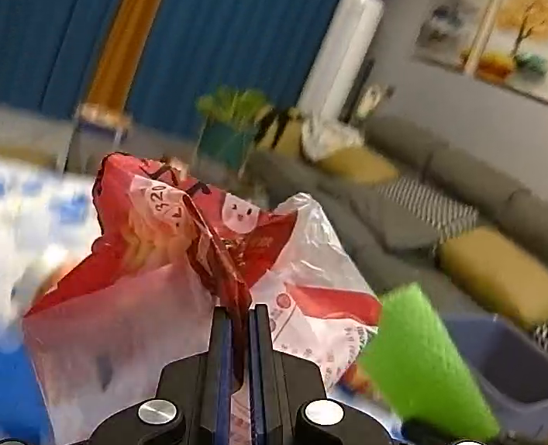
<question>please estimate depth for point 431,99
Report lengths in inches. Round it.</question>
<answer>Looks like 121 in.</answer>
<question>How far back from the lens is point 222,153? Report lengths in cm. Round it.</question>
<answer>The camera is 157 cm from point 222,153.</answer>
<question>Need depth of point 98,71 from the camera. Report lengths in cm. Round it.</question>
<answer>Maybe 305 cm.</answer>
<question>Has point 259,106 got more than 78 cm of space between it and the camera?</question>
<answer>Yep</answer>
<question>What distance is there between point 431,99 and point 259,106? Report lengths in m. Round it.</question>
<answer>That's roughly 1.83 m.</answer>
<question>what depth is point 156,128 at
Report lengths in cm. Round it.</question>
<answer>That's 342 cm.</answer>
